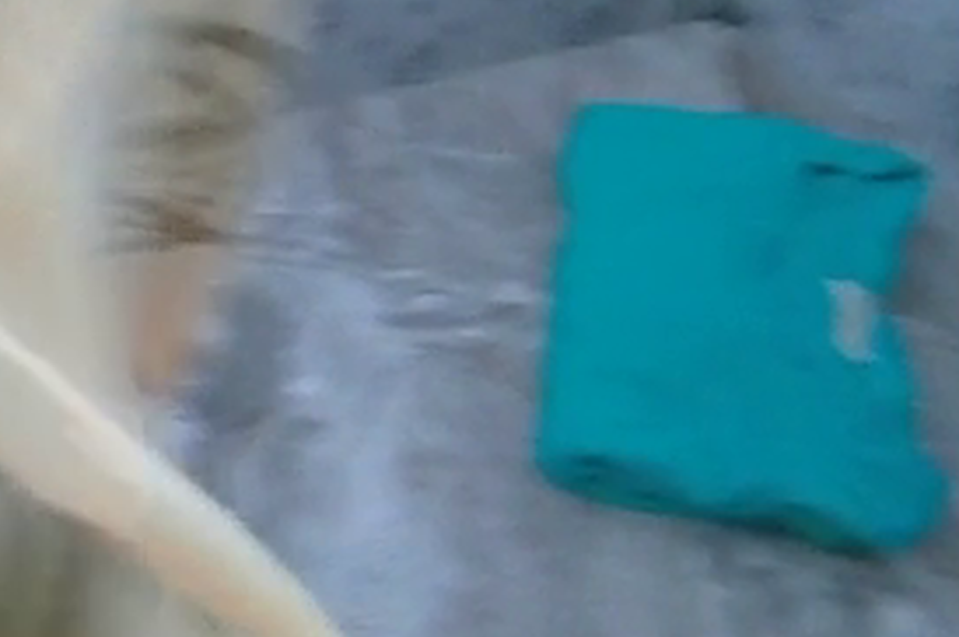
### Distance of the folded teal shirt from the lens, in mm? Roughly is fine.
The folded teal shirt sits about 547 millimeters away.

### Width of the folded teal shirt please. In mm, please. Roughly is fine.
I'd estimate 142 millimeters.

